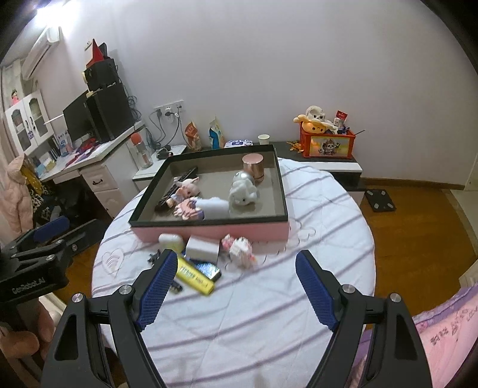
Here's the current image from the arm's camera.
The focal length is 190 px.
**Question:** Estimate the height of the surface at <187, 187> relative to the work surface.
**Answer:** Its height is 3.8 centimetres.

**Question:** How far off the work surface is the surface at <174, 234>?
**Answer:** Its height is 2.5 centimetres.

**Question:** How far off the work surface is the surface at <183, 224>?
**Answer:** It's 4.5 centimetres up.

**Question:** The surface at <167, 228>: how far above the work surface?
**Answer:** It's 3.8 centimetres up.

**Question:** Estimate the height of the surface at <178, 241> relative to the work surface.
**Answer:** It's 2.5 centimetres up.

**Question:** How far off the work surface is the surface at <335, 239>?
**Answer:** Its height is 0.0 centimetres.

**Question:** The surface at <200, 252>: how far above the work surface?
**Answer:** It's 2.6 centimetres up.

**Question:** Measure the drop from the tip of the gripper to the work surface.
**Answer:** I'd estimate 13.7 centimetres.

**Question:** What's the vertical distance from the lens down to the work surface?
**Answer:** The camera is at 25.2 centimetres.

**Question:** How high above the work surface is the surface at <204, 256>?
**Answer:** Its height is 1.9 centimetres.

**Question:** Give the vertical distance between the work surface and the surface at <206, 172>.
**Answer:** It's 0.0 centimetres up.

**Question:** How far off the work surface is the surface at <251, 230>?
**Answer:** Its height is 2.8 centimetres.

